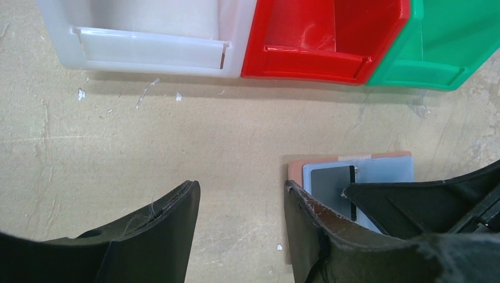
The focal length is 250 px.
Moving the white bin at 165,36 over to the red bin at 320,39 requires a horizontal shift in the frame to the right.
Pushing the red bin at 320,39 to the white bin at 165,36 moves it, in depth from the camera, closer
